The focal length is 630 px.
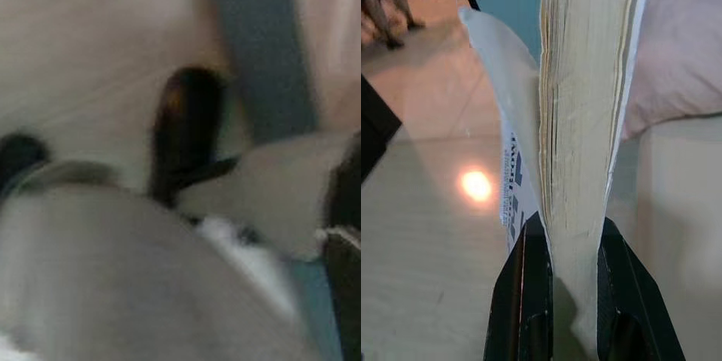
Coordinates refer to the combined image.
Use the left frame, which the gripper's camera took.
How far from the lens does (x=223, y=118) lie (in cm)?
67.6

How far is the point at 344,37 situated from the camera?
412mm

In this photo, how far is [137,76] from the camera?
61.6cm

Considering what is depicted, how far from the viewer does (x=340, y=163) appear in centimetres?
36.2

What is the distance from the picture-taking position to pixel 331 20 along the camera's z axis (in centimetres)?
42.0
